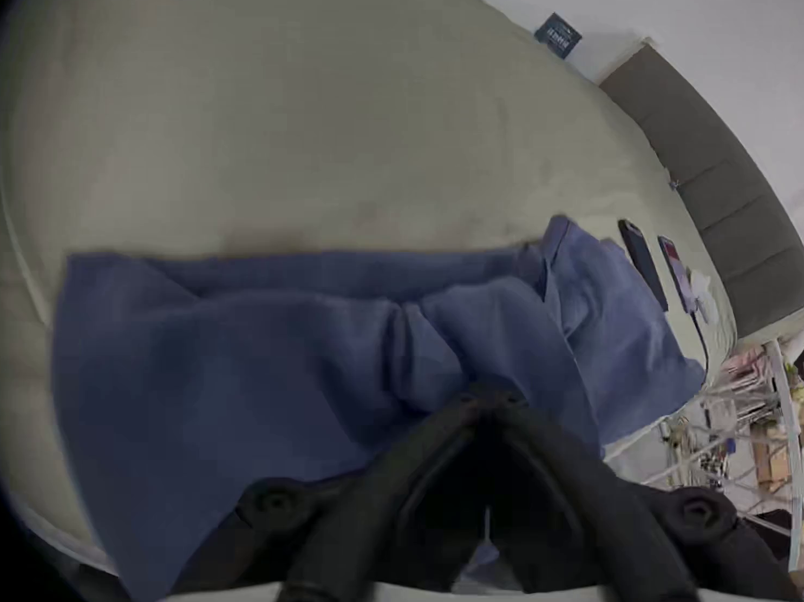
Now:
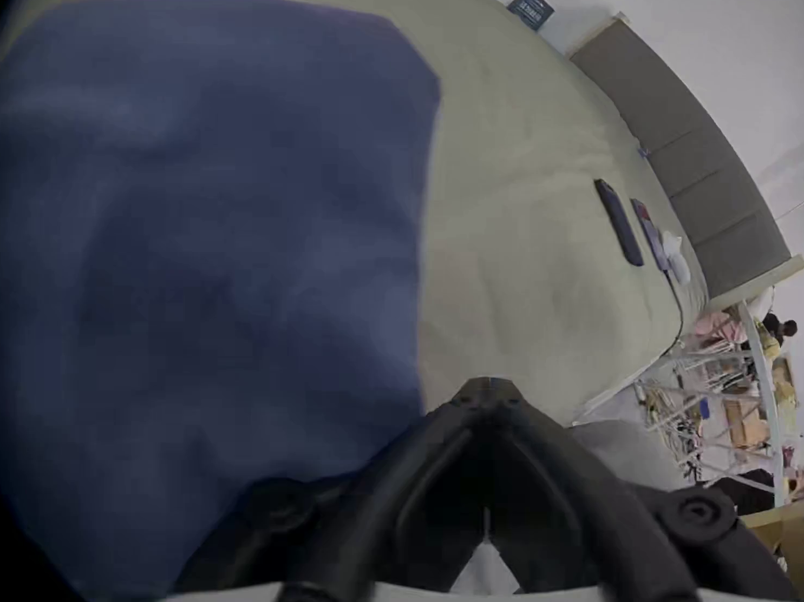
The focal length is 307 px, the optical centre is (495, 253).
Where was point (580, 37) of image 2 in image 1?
[608, 63]
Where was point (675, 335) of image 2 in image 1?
[700, 382]
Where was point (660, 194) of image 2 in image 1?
[690, 229]
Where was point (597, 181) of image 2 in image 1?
[621, 221]
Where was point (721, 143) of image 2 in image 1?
[753, 173]
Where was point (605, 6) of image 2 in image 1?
[632, 30]
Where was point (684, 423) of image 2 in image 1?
[708, 460]
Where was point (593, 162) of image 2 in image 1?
[617, 200]
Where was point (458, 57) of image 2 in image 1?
[474, 94]
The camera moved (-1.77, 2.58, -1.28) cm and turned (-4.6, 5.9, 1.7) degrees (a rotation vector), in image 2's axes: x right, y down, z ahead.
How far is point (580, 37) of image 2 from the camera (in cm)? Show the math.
Match in image 1: (608, 63)
Lens distortion: too large to triangulate
Estimated depth ≈ 110.8 cm
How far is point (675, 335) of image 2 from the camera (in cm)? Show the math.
Match in image 1: (700, 382)
Lens distortion: too large to triangulate
Estimated depth ≈ 49.4 cm
